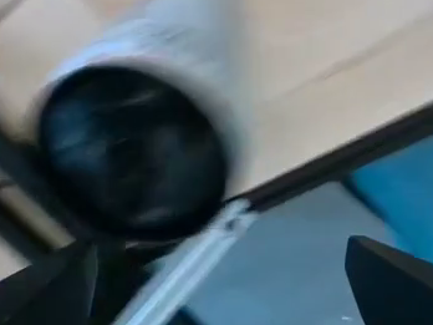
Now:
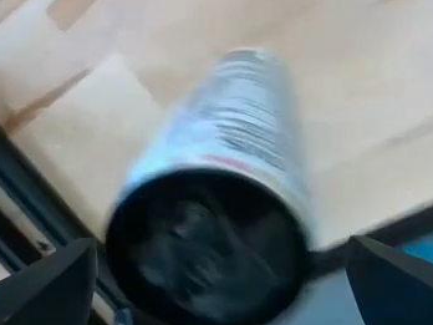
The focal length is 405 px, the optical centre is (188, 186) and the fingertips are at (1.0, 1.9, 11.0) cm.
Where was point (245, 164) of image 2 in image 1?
[165, 57]
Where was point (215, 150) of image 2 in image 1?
[135, 46]
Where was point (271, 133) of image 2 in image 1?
[200, 33]
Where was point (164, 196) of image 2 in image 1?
[84, 97]
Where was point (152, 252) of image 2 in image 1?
[79, 158]
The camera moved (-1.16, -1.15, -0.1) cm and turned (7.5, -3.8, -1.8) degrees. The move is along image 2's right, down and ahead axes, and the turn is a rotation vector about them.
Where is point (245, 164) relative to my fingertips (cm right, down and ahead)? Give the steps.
Same point in image 1: (165, 57)
Lens distortion: small
With the camera's turn undone = (165, 57) rotated by (-7.5, 3.8, 1.8) degrees = (195, 113)
Disparity in y = 113 - 164 = -51 px
Pixels from centre = 113 - 186 = -73 px
Depth = (focal length * move down - pixels from centre * move ahead) / disparity = (405 * (-1.15) - (-73) * (-0.1)) / (-51) = (-465.75 - 7.3) / (-51) = -473.05 / (-51) = 9.3 cm
Right of the camera = (x - centre x) * depth / focal length = (245 - 188) * 9.3 / 405 = 1.3 cm
Down from the camera = (y - centre y) * depth / focal length = (164 - 186) * 9.3 / 405 = -0.5 cm
Offset = (right, down, depth) - fingertips = (1.3, -0.5, 9.3) - (1.0, 1.9, 11.0) = (0.3, -2.4, -1.7) cm
Between the fingers? no
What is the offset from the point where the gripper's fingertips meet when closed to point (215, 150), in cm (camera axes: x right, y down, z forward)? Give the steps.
Same point in image 1: (135, 46)
Lens distortion: small
With the camera's turn undone = (135, 46) rotated by (-7.5, 3.8, 1.8) degrees = (167, 103)
Disparity in x = 167 - 215 = -48 px
Pixels from centre = 167 - 188 = -21 px
Depth = (focal length * move right - pixels from centre * move ahead) / disparity = (405 * (-1.16) - (-21) * (-0.1)) / (-48) = (-469.8 - 2.1) / (-48) = -471.9 / (-48) = 9.8 cm
Right of the camera = (x - centre x) * depth / focal length = (215 - 188) * 9.8 / 405 = 0.7 cm
Down from the camera = (y - centre y) * depth / focal length = (150 - 186) * 9.8 / 405 = -0.9 cm
Offset = (right, down, depth) - fingertips = (0.7, -0.9, 9.8) - (1.0, 1.9, 11.0) = (-0.3, -2.8, -1.2) cm
Between the fingers? no
